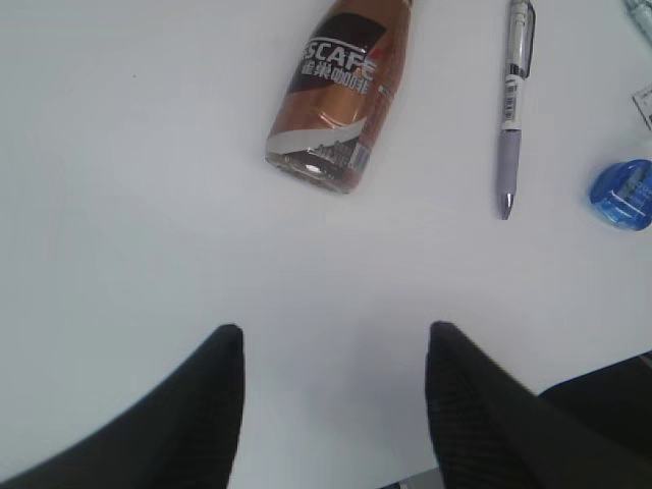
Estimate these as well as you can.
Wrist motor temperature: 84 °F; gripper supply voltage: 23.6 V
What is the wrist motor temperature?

The wrist motor temperature is 84 °F.

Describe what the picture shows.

A brown Nescafe bottle, a pen with a greyish-purple grip and a shiny blue object lie on a white surface, with two dark gripper fingers at the bottom.

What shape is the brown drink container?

It is roughly cylindrical, like a typical bottle.

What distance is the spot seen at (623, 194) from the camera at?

30.7cm.

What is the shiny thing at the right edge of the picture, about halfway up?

It is a small, rounded, glossy blue object, though I can't tell exactly what it is.

